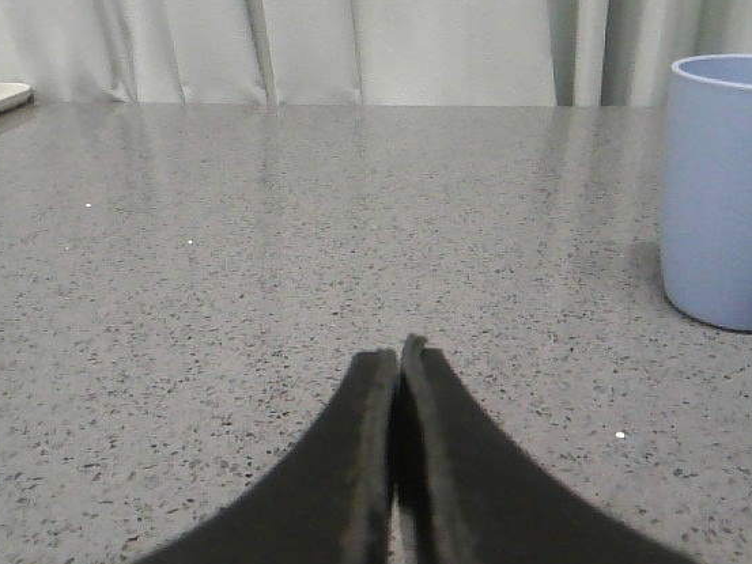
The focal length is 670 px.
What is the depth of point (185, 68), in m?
0.67
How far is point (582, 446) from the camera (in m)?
0.22
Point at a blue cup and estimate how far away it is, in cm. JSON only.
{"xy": [748, 188], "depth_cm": 25.2}
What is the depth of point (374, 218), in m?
0.40
